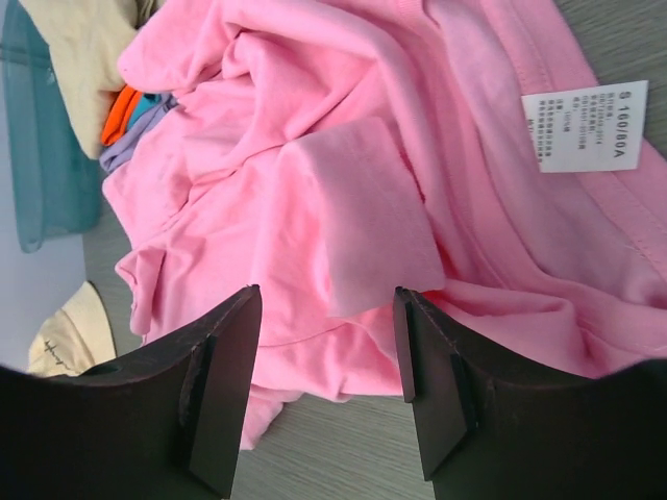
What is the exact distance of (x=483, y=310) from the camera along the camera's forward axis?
169mm

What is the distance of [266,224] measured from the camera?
0.21 meters

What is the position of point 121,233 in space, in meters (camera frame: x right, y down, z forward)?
(-0.289, -0.021, 0.548)

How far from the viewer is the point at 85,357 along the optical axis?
0.63 metres

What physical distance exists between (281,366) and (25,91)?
63.3cm

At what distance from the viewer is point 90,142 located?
44.7cm

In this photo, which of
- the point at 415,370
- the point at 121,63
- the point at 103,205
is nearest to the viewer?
the point at 415,370

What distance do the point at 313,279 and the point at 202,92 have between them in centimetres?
19.0

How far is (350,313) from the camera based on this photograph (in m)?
0.17

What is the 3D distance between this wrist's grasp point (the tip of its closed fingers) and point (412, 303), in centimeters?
3.4

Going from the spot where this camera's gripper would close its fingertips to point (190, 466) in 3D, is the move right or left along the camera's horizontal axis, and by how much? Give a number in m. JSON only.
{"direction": "left", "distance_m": 0.026}

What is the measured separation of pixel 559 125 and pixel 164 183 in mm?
296

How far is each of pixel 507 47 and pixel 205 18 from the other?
0.22 m

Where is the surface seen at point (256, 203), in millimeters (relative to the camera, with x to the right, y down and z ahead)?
(-57, -33, 297)

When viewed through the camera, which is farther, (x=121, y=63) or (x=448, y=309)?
(x=121, y=63)

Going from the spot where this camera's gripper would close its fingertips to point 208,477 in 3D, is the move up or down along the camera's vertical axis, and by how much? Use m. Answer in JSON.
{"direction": "down", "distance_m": 0.034}

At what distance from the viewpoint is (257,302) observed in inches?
5.73

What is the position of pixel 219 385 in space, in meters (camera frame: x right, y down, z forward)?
(-0.028, 0.033, 0.098)

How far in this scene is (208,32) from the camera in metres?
0.27

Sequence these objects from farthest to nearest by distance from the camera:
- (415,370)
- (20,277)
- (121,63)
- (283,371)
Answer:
(20,277) → (121,63) → (283,371) → (415,370)

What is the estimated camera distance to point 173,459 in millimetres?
72

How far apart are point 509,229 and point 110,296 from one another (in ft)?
1.95

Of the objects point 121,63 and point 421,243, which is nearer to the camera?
point 421,243

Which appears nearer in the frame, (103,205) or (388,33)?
(388,33)

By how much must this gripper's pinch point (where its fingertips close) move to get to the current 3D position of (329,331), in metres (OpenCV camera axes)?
(0.000, 0.027, 0.073)

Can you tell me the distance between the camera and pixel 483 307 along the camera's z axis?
0.554 feet

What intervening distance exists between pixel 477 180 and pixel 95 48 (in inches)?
13.52
